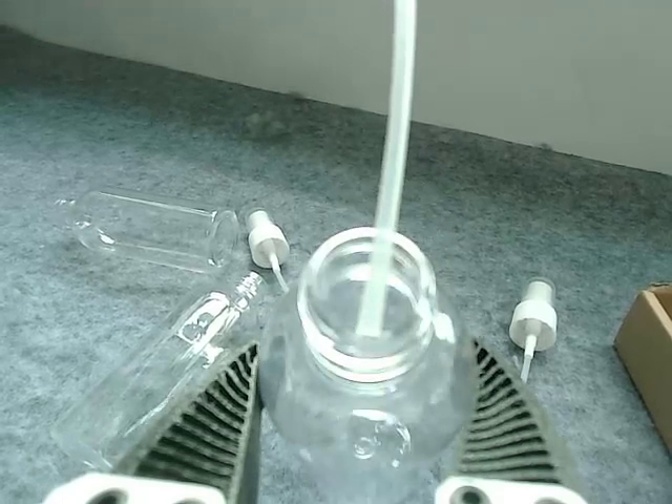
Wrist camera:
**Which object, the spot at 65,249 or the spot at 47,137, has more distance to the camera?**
The spot at 47,137

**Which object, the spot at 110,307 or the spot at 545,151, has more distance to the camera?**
The spot at 545,151

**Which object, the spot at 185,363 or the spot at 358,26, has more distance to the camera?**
The spot at 358,26

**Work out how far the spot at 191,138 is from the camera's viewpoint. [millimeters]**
Roughly 420 millimeters

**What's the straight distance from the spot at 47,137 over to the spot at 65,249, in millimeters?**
Roughly 170 millimeters

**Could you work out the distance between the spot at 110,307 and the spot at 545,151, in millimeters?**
Roughly 365 millimeters

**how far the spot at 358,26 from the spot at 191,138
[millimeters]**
Roughly 180 millimeters

